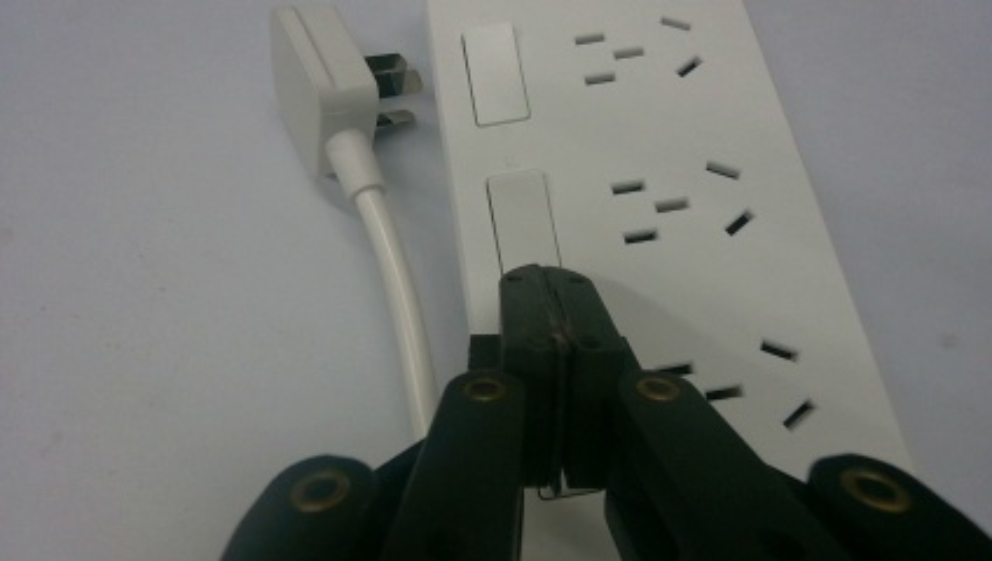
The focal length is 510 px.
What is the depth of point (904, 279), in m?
0.136
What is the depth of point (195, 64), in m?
0.169
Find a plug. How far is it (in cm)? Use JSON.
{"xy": [333, 82], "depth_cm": 12.3}
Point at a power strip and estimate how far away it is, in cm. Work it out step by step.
Position in the image: (625, 164)
Edge pixels: (461, 263), (818, 212)
Span in pixels = √((818 − 461)² + (263 − 212)²) = 361 px
Actual span ≈ 8.3 cm
Distance from the camera = focal length × actual span ÷ span in pixels = 510 × 8.3 ÷ 361 = 11.7 cm
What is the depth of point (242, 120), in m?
0.161
